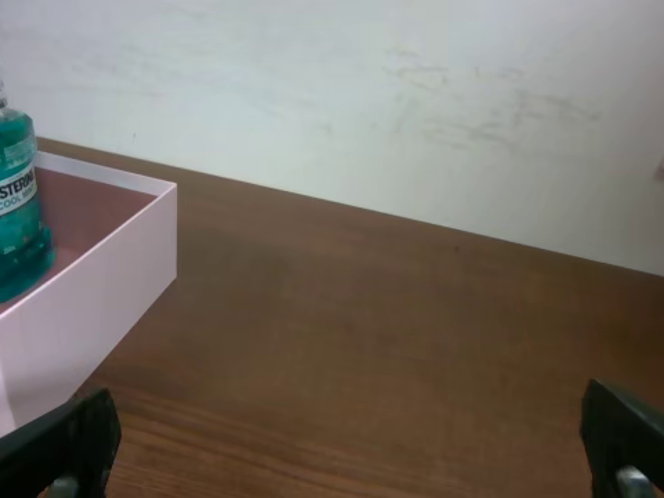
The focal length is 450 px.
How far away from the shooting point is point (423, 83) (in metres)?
0.54

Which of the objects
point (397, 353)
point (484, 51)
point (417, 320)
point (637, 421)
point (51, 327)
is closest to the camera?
point (637, 421)

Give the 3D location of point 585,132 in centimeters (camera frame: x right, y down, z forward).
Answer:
(30.6, -14.1, 53.6)

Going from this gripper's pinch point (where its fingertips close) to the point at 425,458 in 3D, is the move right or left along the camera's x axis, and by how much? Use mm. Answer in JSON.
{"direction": "right", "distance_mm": 61}

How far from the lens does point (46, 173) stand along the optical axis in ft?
1.25

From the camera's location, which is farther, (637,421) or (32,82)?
(32,82)

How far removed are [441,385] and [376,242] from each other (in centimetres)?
22.6

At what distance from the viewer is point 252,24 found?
54.0 centimetres

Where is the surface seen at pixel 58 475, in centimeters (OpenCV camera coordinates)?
(-4.8, 4.0, 7.9)

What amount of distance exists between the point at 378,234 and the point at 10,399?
41.6cm

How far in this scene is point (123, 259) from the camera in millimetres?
308

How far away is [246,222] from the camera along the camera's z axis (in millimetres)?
532

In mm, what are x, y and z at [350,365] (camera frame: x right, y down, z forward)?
(15, 92, 354)

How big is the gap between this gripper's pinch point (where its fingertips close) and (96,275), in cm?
23.6

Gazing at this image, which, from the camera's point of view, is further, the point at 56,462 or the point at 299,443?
the point at 299,443

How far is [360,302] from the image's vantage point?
431mm

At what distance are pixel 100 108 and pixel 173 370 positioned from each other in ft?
1.51

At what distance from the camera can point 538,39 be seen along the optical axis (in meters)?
0.50

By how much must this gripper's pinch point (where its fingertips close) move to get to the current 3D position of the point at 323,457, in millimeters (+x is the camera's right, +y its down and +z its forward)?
(-6, 95, 184)

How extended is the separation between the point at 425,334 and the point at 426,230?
0.22m

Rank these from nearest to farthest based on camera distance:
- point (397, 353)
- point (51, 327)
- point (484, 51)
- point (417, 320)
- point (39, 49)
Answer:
point (51, 327), point (397, 353), point (417, 320), point (484, 51), point (39, 49)

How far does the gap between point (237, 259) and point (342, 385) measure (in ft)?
0.61

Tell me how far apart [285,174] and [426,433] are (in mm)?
411

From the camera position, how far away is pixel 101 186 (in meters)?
0.38

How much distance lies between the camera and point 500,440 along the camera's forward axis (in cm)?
31.4

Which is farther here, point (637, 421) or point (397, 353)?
point (397, 353)

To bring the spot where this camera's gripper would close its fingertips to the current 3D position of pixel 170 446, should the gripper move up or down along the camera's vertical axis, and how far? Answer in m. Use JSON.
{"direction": "down", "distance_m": 0.084}
